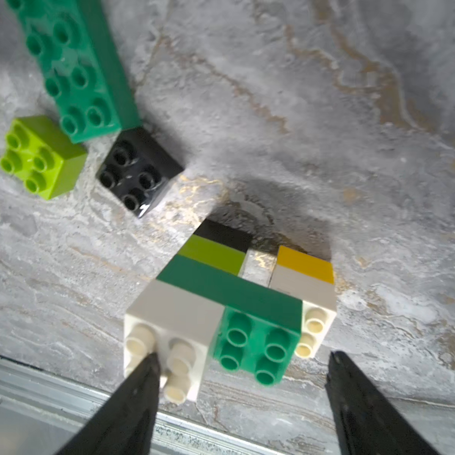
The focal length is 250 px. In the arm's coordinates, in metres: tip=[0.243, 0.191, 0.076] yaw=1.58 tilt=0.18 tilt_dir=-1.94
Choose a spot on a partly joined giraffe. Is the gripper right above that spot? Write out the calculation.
Partly joined giraffe: at (230, 291)
Spot straight below the gripper: (253, 343)
Error right in the picture ~ -0.012 m
Error up in the picture ~ 0.016 m
Picture right, in the arm's axes = (cos(yaw), sin(yaw)) = (cos(1.58), sin(1.58)) = (-0.009, 1.000)
Picture up, in the arm's axes = (-sin(yaw), cos(yaw)) = (-1.000, -0.009)
Move = error right * picture right + error up * picture up = -0.012 * (-0.009, 1.000) + 0.016 * (-1.000, -0.009) = (-0.016, -0.012) m
Target = tip + move = (0.243, 0.191) + (-0.016, -0.012) = (0.227, 0.179) m
Length of the move = sqrt((-0.016)**2 + (-0.012)**2) = 0.02000 m
Lined up (within 0.02 m)? 0.02000 >= 0.02, so no
